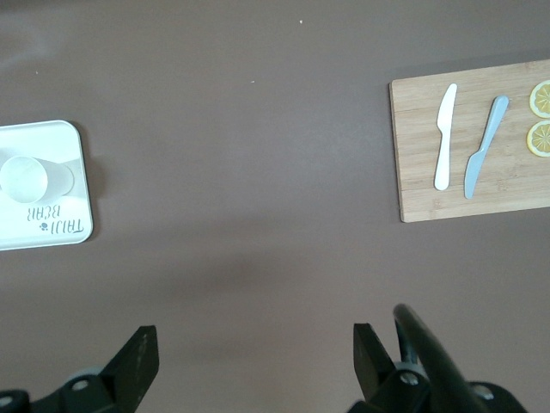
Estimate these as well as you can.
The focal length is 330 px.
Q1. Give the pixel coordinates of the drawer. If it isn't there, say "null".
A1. null

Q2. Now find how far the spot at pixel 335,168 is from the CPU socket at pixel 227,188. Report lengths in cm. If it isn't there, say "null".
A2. null

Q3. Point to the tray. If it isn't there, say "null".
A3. 43,229

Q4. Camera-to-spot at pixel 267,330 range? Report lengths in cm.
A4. 60.7 centimetres, roughly.

